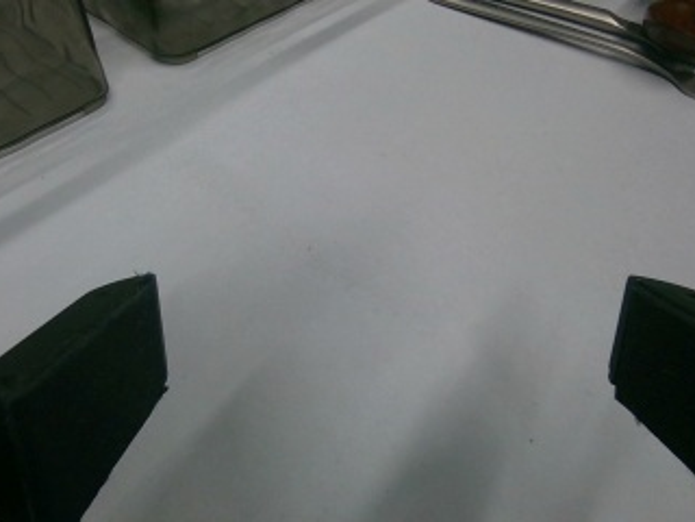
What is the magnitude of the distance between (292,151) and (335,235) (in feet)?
0.134

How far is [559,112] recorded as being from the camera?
207 millimetres

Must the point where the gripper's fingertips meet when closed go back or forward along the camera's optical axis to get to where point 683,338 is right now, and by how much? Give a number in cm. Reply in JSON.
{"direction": "back", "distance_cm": 4.1}

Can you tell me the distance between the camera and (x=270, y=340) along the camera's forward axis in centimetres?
12.8

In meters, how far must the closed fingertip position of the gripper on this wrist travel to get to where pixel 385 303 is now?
0.026

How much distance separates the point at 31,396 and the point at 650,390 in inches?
3.61

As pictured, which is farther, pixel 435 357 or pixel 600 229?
pixel 600 229

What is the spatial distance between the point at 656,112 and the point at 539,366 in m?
0.157

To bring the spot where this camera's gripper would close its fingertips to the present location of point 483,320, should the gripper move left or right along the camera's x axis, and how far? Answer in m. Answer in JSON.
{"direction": "right", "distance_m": 0.031}

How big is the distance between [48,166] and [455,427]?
149 millimetres

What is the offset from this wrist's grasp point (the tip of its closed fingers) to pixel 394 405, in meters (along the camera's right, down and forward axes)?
(0.003, 0.030, 0.008)

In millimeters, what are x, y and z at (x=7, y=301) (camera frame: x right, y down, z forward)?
(-91, 11, 125)

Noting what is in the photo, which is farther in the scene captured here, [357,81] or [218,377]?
[357,81]

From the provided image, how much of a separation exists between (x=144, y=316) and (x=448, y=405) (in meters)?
0.080

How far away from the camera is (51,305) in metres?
0.126

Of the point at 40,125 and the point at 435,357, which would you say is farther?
the point at 40,125

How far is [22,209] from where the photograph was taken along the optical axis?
0.466 feet

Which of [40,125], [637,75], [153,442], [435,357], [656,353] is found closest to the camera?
[656,353]

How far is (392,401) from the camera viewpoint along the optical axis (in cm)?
12.3

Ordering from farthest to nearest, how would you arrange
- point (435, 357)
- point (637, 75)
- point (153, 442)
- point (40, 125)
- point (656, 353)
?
point (637, 75)
point (40, 125)
point (435, 357)
point (153, 442)
point (656, 353)

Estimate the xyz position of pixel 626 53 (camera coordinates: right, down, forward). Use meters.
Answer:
(0.140, -0.104, 0.235)

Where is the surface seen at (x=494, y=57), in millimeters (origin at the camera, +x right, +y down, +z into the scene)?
(70, -97, 226)

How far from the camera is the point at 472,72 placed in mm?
216

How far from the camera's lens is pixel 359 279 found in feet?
0.470

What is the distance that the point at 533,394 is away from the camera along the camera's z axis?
0.129 meters

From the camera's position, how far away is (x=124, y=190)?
151 millimetres

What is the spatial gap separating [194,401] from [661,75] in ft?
0.856
